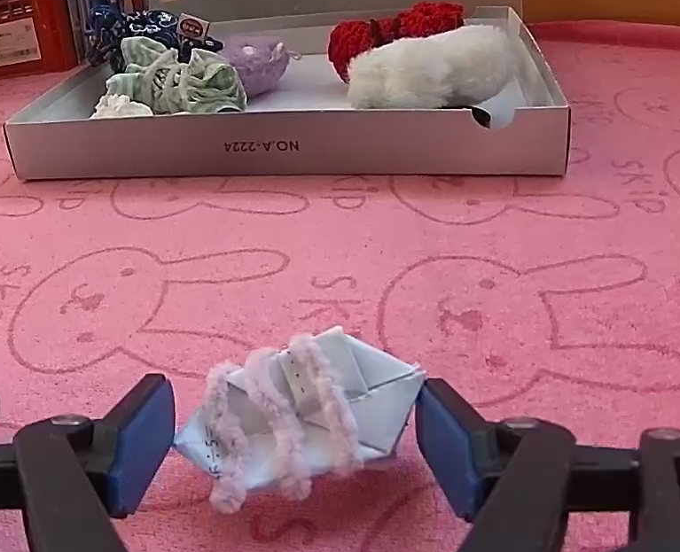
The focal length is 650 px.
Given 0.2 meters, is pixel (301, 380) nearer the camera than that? yep
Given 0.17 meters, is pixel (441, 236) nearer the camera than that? nope
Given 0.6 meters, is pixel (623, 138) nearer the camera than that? yep
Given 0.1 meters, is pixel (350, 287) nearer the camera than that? nope
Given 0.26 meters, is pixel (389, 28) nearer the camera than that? nope
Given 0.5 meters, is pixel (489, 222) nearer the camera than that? yep
